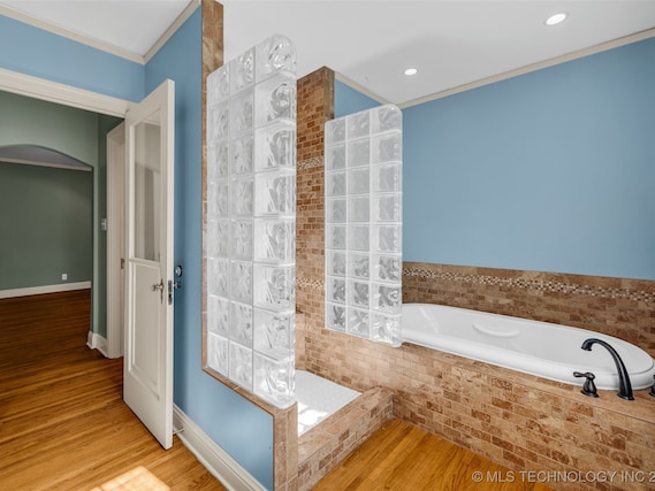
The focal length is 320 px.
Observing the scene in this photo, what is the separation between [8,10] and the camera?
1810 mm

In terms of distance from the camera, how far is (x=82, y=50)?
2069 mm

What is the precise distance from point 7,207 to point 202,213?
20.9 feet

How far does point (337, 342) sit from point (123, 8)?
2603 millimetres

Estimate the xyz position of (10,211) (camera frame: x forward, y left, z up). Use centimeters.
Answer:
(561, 571, 62)

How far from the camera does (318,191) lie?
9.19ft

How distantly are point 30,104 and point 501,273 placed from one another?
4.33m

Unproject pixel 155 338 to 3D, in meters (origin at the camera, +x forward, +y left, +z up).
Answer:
(1.90, 1.03, -0.56)

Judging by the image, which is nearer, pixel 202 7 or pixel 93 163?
pixel 202 7

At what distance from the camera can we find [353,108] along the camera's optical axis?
3.09m

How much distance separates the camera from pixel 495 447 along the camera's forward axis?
182 cm

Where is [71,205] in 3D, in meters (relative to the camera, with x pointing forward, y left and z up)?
(6.23, 5.08, 0.80)

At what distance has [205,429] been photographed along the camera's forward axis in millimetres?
1785

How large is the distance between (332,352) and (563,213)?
2.18 meters

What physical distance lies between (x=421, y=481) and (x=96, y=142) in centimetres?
388

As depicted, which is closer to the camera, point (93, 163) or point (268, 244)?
point (268, 244)

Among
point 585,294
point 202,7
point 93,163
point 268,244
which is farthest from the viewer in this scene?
point 93,163

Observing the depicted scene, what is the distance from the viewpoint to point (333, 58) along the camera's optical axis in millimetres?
2590

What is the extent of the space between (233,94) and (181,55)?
2.38ft

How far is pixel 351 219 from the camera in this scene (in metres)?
2.37

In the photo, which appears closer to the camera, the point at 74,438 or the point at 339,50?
the point at 74,438

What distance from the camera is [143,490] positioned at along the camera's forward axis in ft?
5.06

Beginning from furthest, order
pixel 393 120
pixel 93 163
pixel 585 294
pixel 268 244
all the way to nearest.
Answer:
pixel 93 163 > pixel 585 294 > pixel 393 120 > pixel 268 244
